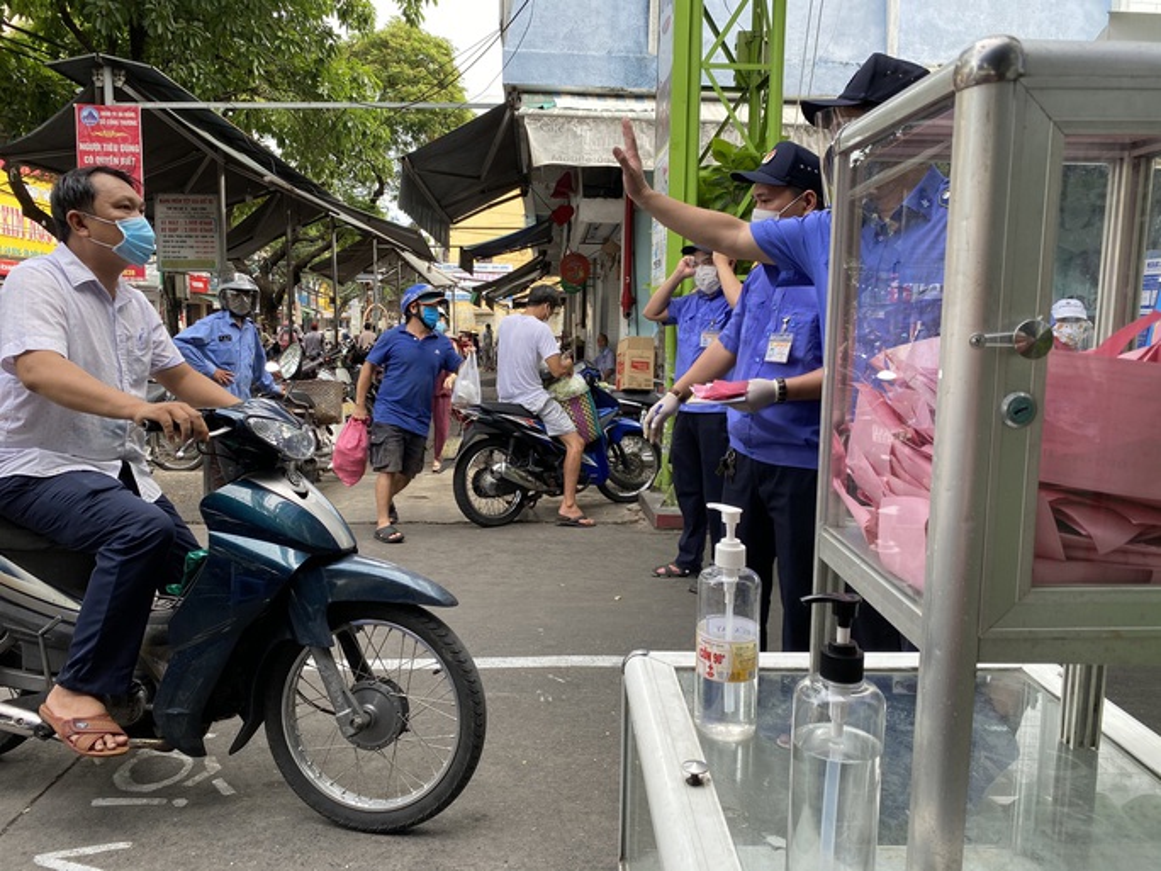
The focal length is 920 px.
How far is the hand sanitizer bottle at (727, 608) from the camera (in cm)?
152.5
